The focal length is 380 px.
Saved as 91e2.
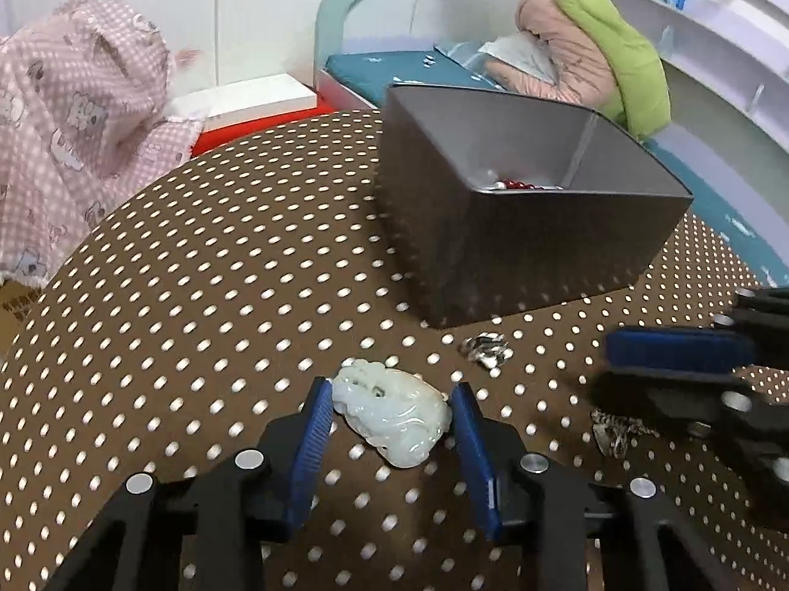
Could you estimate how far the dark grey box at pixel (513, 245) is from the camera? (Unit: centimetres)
12

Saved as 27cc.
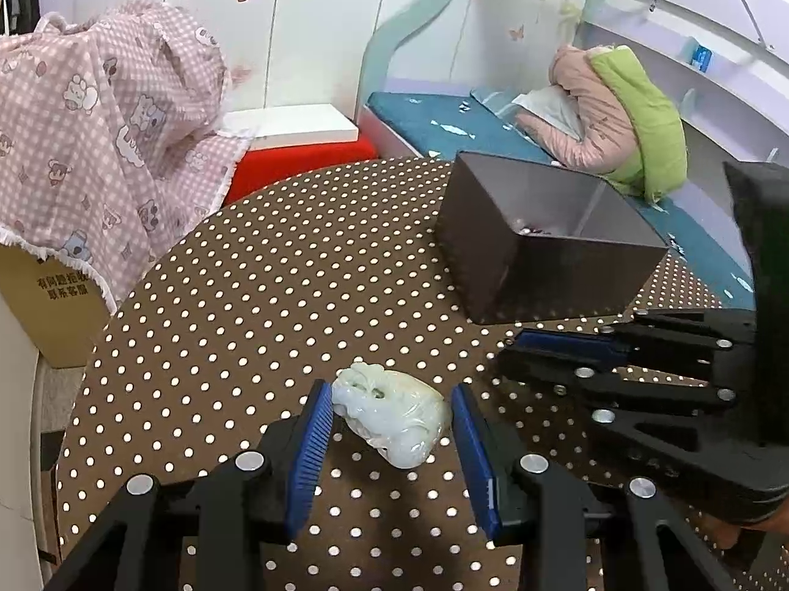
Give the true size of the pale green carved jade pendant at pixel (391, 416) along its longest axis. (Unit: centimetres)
4

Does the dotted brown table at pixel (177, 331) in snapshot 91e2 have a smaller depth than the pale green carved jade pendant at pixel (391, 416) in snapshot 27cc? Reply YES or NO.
NO.

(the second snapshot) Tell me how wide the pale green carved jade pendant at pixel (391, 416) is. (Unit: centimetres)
3

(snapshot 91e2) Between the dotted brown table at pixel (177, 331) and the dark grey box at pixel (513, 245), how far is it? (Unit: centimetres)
13

